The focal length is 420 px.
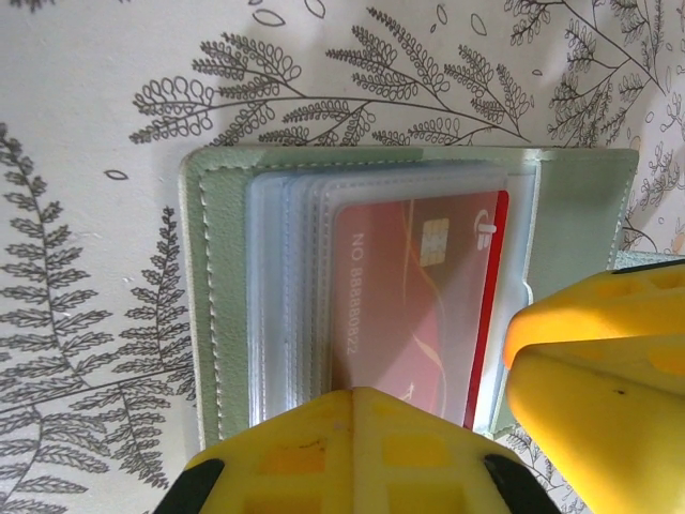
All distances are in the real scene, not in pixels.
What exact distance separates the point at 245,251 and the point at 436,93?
0.202 ft

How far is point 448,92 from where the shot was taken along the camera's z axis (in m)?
0.106

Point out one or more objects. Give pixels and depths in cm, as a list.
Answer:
- red credit card [412,301]: 9.8 cm
- open card holder [219,311]: 8.4 cm

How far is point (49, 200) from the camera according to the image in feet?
0.216

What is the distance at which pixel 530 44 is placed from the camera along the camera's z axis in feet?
0.386

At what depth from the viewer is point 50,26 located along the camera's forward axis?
0.060 metres

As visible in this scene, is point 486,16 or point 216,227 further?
point 486,16

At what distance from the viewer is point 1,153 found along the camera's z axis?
61 millimetres

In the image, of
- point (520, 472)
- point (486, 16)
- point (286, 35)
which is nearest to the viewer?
point (520, 472)

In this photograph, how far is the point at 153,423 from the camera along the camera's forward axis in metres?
0.086

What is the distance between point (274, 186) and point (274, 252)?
1.3 centimetres

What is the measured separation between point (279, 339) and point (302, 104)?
0.160 feet

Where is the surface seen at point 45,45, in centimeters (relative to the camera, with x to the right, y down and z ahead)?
(-4.4, -3.1, 6.0)

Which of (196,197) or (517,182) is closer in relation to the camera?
(196,197)

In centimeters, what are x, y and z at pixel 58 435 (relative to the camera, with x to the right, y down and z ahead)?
(-5.3, 3.3, 7.6)

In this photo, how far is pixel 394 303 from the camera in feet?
0.309

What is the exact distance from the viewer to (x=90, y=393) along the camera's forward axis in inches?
3.04

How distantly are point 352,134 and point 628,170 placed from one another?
0.412ft
